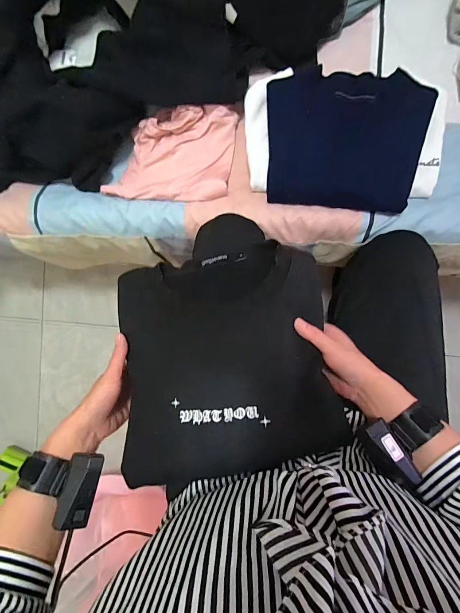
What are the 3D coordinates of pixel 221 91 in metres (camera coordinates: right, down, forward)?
(-0.015, -0.383, 0.536)

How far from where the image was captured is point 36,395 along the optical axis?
100.9cm

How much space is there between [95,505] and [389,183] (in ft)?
3.51

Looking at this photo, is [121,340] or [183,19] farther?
[183,19]

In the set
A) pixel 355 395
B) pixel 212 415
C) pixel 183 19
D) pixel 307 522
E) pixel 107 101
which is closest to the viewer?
pixel 307 522

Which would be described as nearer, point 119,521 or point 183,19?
point 183,19

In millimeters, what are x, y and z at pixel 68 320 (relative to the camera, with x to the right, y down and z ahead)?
(-557, 46, 1032)

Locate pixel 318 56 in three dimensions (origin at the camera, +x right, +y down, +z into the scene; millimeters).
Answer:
(162, -456, 549)

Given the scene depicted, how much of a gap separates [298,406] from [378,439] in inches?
3.49

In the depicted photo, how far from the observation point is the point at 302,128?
493 millimetres

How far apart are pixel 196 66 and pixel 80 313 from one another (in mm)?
822

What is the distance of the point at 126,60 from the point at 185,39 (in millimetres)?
105

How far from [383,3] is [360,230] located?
16.25 inches

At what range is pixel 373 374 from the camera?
14.55 inches

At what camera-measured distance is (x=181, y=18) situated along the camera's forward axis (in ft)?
1.59

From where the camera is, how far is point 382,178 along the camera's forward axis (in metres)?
0.48

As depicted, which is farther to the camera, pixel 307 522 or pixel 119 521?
pixel 119 521

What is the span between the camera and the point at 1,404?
1.05 metres

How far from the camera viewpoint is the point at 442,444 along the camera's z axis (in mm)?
327

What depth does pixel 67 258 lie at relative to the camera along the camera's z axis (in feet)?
2.21

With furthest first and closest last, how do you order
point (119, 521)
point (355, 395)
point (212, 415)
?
point (119, 521)
point (355, 395)
point (212, 415)

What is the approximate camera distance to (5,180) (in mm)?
590

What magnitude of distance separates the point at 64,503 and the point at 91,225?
1.476 feet
